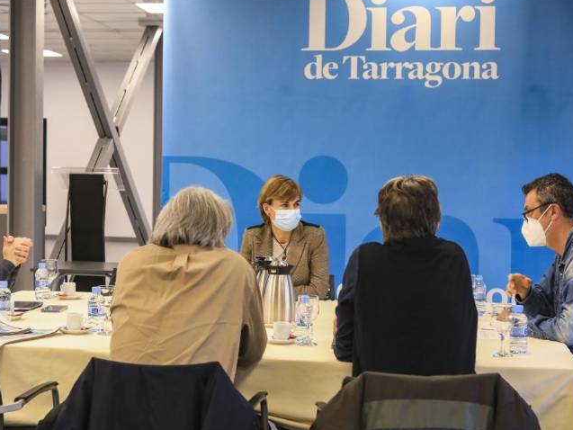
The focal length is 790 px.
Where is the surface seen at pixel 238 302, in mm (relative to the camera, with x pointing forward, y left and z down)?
(2545, 153, 282)

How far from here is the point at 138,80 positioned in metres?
8.89

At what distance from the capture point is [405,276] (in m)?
2.41

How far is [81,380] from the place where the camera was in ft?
7.47

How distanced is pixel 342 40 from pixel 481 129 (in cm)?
111

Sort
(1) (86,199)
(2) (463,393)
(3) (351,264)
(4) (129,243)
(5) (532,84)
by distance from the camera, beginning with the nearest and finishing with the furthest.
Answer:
(2) (463,393), (3) (351,264), (5) (532,84), (1) (86,199), (4) (129,243)

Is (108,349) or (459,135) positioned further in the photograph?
(459,135)

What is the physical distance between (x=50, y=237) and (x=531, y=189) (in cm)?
1192

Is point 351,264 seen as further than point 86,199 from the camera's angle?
No

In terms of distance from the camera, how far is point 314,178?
5493mm

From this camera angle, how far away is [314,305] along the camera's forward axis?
327 cm

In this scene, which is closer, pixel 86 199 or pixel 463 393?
pixel 463 393

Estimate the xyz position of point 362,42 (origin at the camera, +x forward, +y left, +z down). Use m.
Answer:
(5.37, -0.51, -1.17)

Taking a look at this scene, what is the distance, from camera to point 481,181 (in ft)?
17.5

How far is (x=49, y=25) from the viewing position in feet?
33.5

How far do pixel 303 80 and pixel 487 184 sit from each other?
4.70 ft

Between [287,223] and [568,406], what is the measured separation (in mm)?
1888

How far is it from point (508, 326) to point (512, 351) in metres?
0.09

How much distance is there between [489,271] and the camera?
212 inches

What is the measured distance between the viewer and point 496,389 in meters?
2.05

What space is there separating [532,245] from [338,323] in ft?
4.27

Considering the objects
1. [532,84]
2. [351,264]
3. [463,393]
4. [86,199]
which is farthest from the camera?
[86,199]

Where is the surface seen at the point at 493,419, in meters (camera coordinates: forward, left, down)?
(2.06, -0.54, 0.53)
